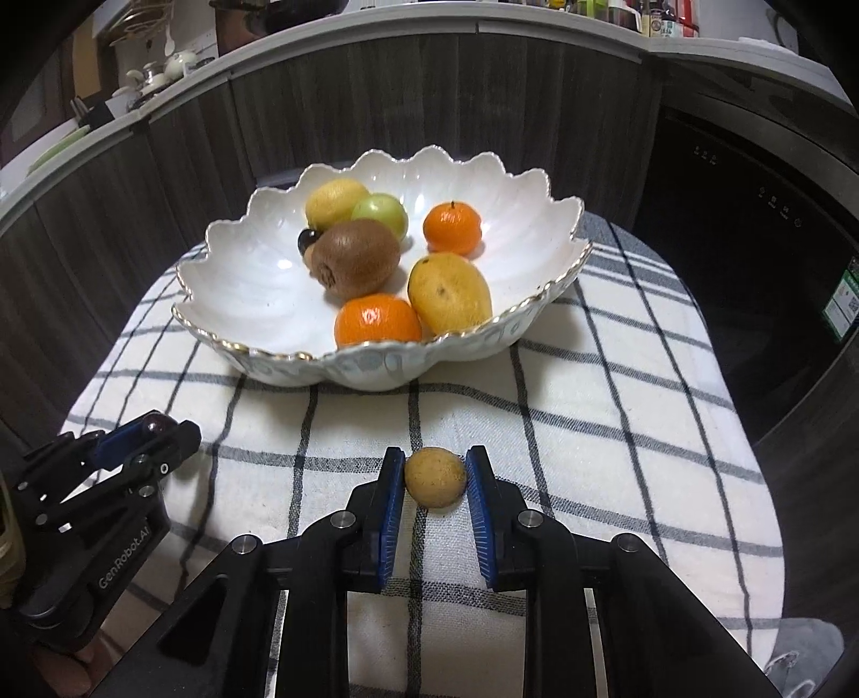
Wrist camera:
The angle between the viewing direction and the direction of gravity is 43°.
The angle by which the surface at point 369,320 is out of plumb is 69°.
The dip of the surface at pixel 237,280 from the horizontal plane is 54°.
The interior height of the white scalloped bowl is 6.2 cm.
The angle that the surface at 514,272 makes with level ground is 33°.
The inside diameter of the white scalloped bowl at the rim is 27.4 cm.
